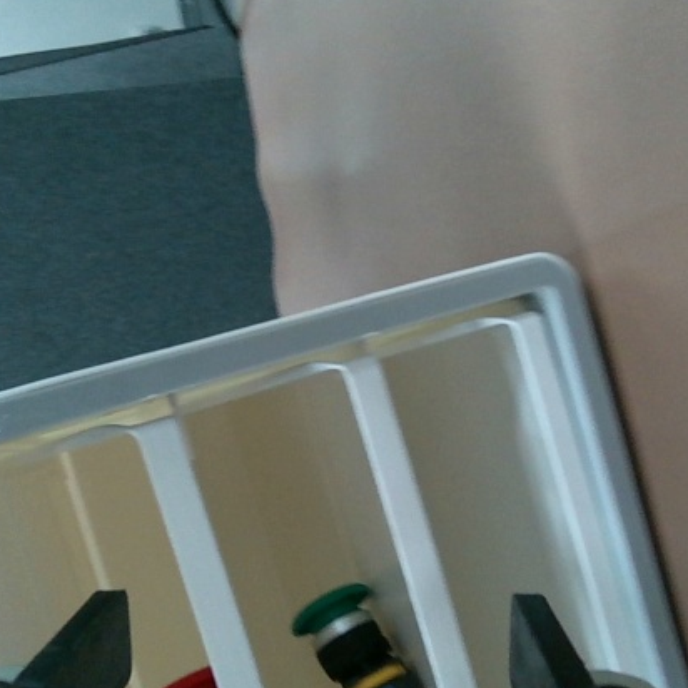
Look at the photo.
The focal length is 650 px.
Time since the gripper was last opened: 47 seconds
**what's the side-to-side gap from the fingers to the green-capped button at (363,675)
Measure in cm. A rough figure will do.**
right 1 cm

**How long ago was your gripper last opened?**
Your gripper was last opened 47 seconds ago.

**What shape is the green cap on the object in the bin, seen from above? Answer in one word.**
Round

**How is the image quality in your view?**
Slightly soft and grainy

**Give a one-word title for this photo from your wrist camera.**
Compartments

